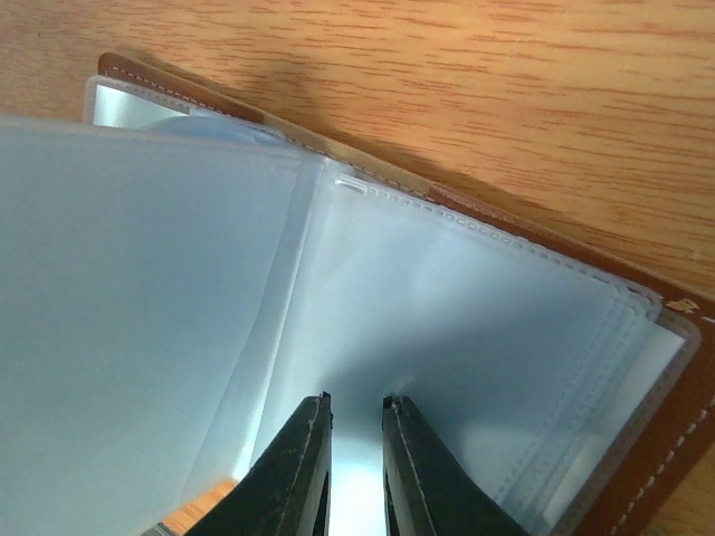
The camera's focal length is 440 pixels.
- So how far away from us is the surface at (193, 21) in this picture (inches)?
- Its depth is about 4.2 inches.
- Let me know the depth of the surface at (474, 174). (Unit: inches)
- Estimated at 3.2 inches.
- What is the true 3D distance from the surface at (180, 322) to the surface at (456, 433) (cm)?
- Close to 5.8 centimeters.
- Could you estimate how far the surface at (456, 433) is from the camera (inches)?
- The camera is 3.4 inches from the surface at (456, 433).
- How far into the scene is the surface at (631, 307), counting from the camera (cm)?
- Roughly 6.9 centimeters from the viewpoint.
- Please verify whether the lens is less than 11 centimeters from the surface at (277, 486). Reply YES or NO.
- YES
